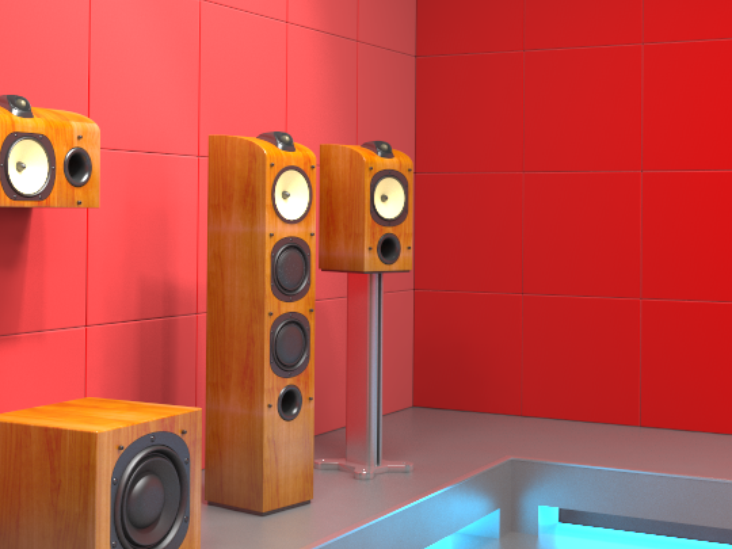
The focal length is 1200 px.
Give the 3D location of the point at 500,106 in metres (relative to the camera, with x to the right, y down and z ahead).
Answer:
(0.56, -0.70, 4.92)

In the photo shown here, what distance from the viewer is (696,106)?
4.52 meters

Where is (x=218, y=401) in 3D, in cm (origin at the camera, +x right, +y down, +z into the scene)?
(-41, 35, 341)

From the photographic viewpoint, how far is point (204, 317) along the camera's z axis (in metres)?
3.89

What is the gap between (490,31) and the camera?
493cm

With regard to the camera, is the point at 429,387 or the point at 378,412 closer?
the point at 378,412

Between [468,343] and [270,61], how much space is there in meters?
1.55

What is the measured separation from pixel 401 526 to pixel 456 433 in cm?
118

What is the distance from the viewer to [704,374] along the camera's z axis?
456cm

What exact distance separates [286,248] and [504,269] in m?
1.79

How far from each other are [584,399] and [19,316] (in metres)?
2.42

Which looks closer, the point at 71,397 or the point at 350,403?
the point at 71,397

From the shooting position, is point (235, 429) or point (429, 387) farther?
point (429, 387)

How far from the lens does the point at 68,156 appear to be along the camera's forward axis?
300 centimetres

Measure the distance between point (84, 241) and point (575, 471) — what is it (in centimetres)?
175

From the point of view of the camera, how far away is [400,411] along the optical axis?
16.6 feet

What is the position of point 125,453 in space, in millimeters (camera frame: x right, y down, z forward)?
(-518, 385, 2657)

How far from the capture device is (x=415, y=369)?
17.0 ft

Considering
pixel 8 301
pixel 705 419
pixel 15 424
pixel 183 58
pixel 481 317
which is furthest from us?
pixel 481 317

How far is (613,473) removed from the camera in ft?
12.9

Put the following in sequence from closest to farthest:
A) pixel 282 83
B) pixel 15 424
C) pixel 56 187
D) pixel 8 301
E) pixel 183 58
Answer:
1. pixel 15 424
2. pixel 56 187
3. pixel 8 301
4. pixel 183 58
5. pixel 282 83

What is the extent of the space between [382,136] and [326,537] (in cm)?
217

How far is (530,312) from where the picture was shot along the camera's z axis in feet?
16.1
